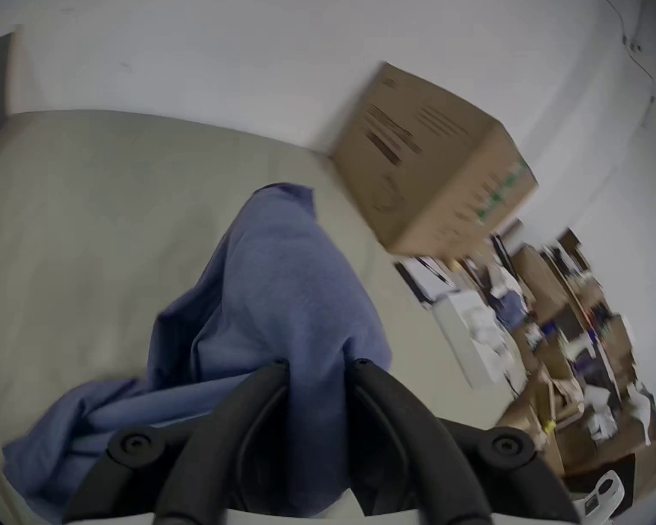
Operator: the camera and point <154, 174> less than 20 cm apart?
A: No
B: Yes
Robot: A
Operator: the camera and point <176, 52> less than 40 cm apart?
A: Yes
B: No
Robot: B
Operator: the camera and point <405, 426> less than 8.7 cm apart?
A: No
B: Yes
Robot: B
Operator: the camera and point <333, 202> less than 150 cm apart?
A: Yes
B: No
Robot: A
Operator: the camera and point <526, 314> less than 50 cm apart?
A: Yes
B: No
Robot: B
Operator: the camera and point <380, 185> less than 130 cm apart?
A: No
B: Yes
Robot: B
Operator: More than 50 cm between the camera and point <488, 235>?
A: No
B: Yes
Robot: B
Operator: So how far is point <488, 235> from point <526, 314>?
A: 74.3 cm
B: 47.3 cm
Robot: B
